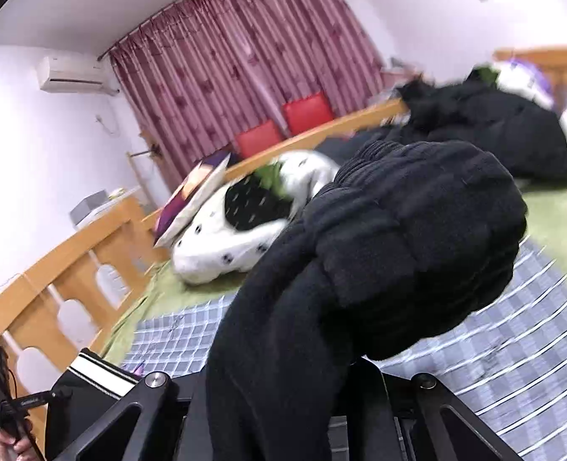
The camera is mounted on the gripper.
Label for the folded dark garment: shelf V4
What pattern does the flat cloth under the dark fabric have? It has a grid of pale lines on a grey-blue background.
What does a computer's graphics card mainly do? It processes and renders the images shown on the screen.
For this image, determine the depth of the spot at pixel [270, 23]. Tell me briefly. 1.81 meters.
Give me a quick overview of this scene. A bunched piece of dark ribbed fabric is held up in front of the camera, above a surface covered with checked and green cloth. Behind it are wooden rails, piled bedding, red chair backs, curtains and a wall-mounted air conditioner.
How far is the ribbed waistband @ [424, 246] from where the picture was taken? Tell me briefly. Around 0.06 meters.
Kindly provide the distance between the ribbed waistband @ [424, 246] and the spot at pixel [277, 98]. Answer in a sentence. I get 2.33 meters.
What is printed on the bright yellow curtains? The curtains are mauve, not yellow.
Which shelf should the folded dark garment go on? The folded dark garment should go on shelf V4.
